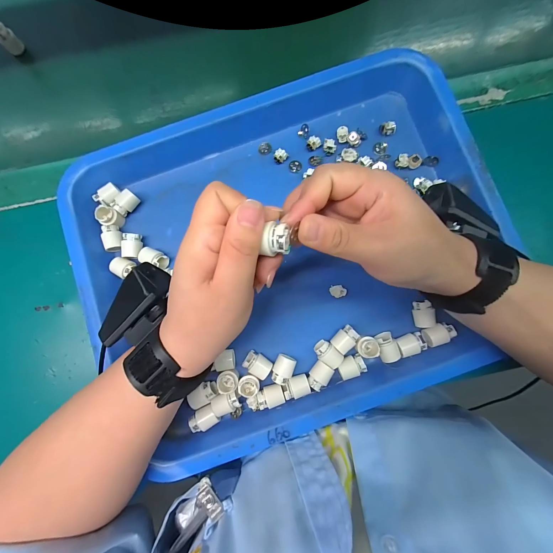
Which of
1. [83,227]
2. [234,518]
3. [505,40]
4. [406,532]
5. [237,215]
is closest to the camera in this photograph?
[237,215]

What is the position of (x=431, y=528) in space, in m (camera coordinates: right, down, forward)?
(0.095, 0.156, 0.161)

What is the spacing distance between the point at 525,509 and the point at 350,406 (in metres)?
0.122

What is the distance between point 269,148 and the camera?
1.025 ft

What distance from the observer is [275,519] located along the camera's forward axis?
17.8cm

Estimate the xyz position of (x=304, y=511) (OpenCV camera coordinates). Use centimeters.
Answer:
(1.9, 16.2, 18.0)

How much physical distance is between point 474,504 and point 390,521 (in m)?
0.053

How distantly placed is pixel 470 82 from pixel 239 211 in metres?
0.385

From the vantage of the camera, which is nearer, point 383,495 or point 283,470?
point 383,495

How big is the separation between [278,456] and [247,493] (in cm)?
3.5

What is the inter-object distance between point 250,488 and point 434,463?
5.51 inches

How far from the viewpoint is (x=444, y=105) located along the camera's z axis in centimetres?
27.7

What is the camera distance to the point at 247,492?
8.07 inches

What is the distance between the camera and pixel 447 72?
13.11 inches

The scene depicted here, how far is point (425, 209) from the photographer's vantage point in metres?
0.169

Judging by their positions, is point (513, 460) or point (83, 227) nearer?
point (513, 460)

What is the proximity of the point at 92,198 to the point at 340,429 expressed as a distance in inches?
13.89

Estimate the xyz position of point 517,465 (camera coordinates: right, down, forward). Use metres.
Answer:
(0.159, 0.125, 0.172)

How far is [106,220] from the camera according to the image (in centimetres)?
28.9

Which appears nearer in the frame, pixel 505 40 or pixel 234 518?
pixel 234 518

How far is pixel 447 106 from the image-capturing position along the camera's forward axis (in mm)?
277

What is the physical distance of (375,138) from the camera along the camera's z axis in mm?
313

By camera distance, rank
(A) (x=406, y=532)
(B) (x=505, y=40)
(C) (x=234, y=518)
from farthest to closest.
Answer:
(B) (x=505, y=40) > (C) (x=234, y=518) > (A) (x=406, y=532)
